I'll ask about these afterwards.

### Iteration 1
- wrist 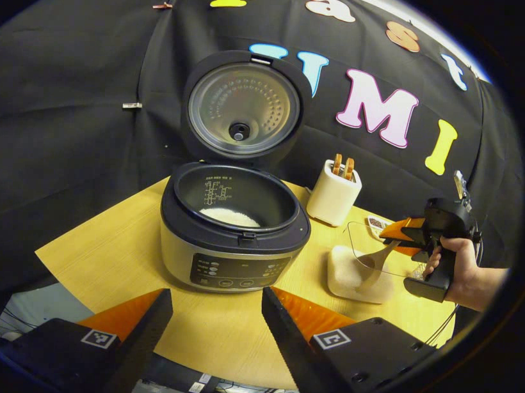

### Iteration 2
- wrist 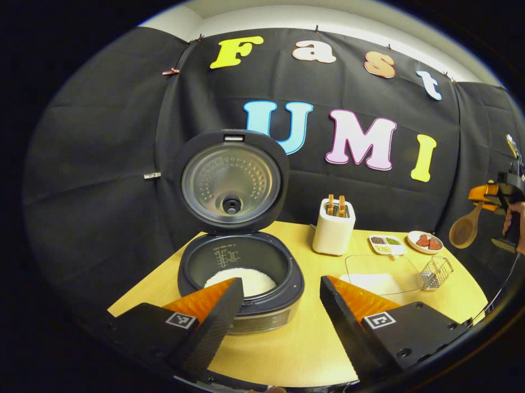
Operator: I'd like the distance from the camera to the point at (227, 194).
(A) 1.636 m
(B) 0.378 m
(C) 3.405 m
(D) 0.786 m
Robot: B
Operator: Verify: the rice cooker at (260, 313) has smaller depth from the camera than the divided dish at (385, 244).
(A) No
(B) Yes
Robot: B
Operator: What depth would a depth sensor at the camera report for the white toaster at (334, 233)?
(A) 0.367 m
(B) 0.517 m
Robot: B
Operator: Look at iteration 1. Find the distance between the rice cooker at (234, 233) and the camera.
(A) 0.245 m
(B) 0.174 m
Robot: A
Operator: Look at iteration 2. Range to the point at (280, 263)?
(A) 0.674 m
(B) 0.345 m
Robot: B
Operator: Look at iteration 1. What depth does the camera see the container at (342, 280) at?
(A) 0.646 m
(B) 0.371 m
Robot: B
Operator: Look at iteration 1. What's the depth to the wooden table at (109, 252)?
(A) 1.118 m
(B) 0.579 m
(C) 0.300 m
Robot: C
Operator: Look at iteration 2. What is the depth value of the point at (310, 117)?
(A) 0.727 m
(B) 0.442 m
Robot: A
